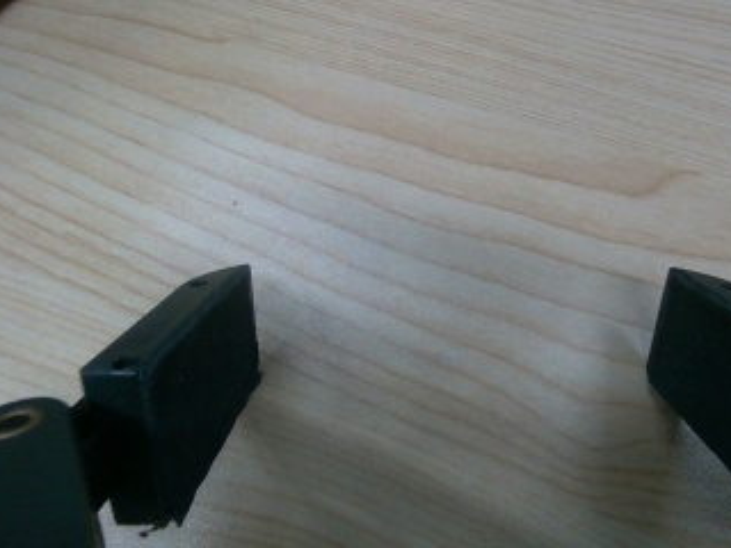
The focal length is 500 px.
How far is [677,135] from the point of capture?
123 mm

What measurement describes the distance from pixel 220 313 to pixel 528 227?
0.072 metres

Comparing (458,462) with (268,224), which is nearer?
(458,462)

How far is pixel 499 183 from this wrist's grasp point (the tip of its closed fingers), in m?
0.035

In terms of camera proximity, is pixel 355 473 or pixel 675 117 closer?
pixel 355 473

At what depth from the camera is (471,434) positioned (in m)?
0.093

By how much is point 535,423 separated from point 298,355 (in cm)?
4.9

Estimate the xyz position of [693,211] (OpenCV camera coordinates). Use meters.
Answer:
(0.078, -0.015, 0.112)

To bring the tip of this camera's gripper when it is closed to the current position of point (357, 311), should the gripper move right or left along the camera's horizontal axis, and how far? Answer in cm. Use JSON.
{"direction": "left", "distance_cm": 1.9}

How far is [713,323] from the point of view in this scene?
0.071m

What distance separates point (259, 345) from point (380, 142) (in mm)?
60

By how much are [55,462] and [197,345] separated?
0.023 metres

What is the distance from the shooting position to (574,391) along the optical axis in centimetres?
9.5

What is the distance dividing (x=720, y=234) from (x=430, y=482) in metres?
0.087

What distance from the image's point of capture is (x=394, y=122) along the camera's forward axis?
0.132m

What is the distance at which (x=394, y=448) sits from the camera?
0.307 ft

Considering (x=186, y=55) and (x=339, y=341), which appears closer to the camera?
(x=339, y=341)

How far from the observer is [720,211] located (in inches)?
4.39

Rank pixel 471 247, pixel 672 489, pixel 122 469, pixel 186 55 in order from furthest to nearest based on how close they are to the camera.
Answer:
pixel 186 55, pixel 471 247, pixel 672 489, pixel 122 469

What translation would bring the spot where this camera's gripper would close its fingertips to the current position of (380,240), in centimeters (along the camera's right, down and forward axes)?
(-1.4, -1.6, 0.4)

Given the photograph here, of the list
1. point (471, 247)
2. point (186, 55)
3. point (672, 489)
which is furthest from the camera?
point (186, 55)

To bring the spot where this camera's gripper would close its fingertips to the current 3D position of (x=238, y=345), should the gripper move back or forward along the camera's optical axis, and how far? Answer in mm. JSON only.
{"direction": "back", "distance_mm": 26}

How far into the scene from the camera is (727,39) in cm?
13.8

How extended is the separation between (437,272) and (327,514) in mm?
53

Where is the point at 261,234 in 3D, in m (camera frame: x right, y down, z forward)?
(-0.024, -0.009, 0.118)

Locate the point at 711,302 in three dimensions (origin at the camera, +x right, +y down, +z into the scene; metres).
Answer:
(0.052, 0.004, 0.071)

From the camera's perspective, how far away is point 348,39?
148 millimetres
